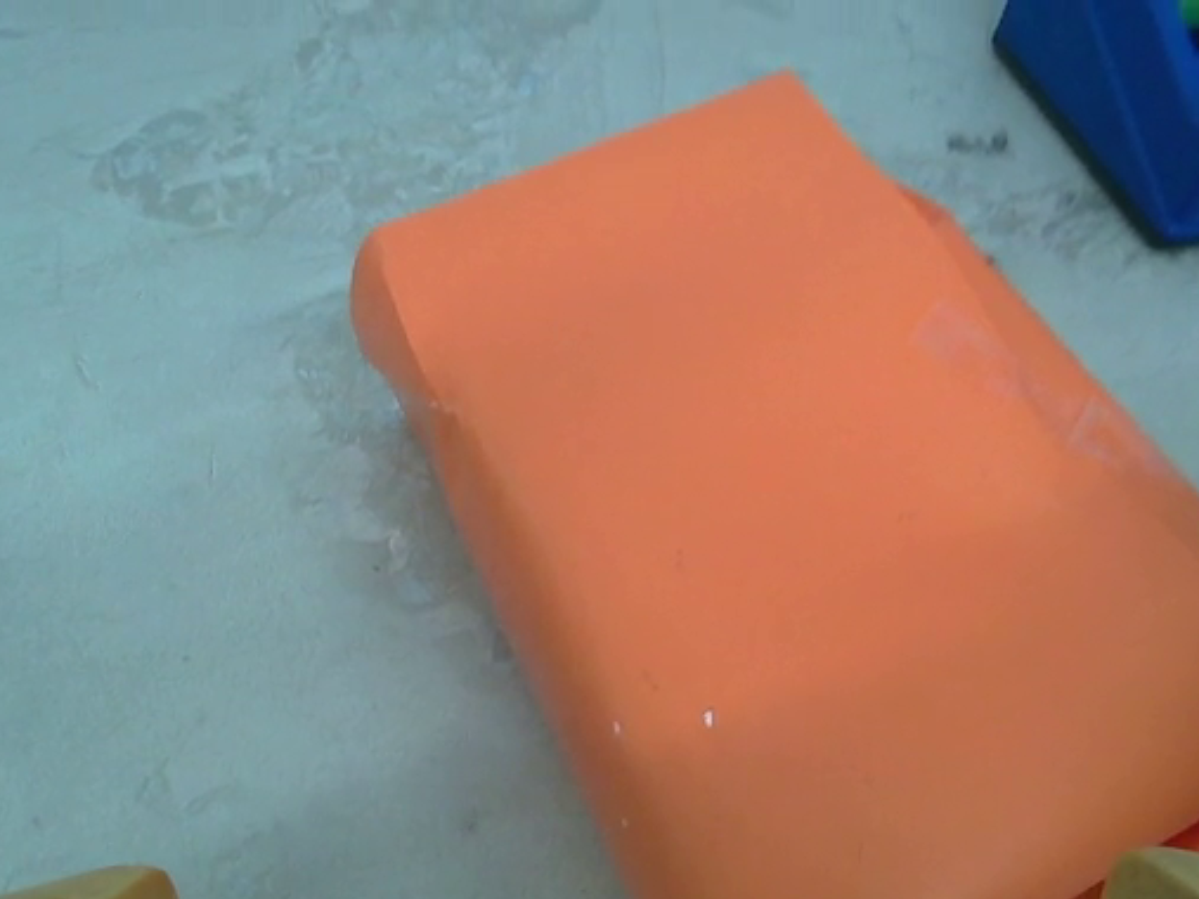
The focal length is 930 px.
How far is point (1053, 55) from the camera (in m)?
0.393
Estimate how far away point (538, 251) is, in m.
0.232
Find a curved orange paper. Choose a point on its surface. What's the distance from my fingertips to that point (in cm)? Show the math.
Where the fingertips would meet: at (632, 898), depth ≈ 9.4 cm
Curved orange paper: at (888, 639), depth ≈ 18.1 cm
Forward = object depth - fingertip depth = 18.1 - 9.4 = 8.7 cm
Right of the fingertips ≈ 5.1 cm
Down from the fingertips ≈ -1.9 cm
Distance = √(forward² + right² + down²) = √(8.7² + 5.1² + (-1.9)²) = 10.3 cm
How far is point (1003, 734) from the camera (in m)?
0.174
